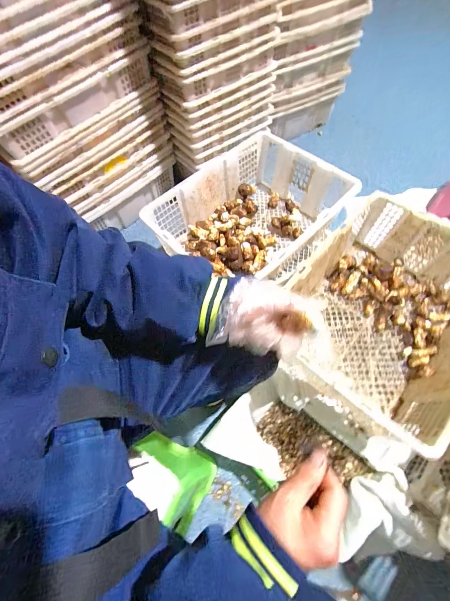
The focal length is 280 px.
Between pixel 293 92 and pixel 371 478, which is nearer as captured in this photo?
pixel 371 478

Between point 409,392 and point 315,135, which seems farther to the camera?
point 315,135

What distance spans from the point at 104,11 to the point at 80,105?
211 mm

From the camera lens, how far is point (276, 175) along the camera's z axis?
0.870m

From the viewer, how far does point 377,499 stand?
0.581 m

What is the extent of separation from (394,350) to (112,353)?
61.0 cm

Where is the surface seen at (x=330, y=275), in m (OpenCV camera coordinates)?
(0.282, -0.073, 0.754)

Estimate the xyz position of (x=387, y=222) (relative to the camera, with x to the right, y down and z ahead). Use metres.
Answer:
(0.408, -0.200, 0.707)

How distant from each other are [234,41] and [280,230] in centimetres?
52.4

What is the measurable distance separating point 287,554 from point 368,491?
45.3 cm

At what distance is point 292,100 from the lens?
1081mm

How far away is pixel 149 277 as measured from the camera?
1.004ft

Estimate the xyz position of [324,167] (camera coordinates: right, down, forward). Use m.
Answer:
(0.272, -0.368, 0.754)

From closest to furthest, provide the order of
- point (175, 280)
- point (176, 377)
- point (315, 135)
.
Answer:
point (175, 280)
point (176, 377)
point (315, 135)

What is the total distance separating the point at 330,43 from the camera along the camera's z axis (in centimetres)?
95.3

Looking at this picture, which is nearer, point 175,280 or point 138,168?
point 175,280

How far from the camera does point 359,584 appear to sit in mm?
611

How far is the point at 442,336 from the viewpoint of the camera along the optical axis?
2.086ft

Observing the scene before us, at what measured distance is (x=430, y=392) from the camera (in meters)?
0.547

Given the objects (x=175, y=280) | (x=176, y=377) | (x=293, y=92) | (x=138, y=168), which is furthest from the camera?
(x=293, y=92)

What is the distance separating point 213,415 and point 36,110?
2.915ft

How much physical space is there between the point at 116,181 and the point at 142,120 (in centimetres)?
21.0

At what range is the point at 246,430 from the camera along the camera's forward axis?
0.707 m
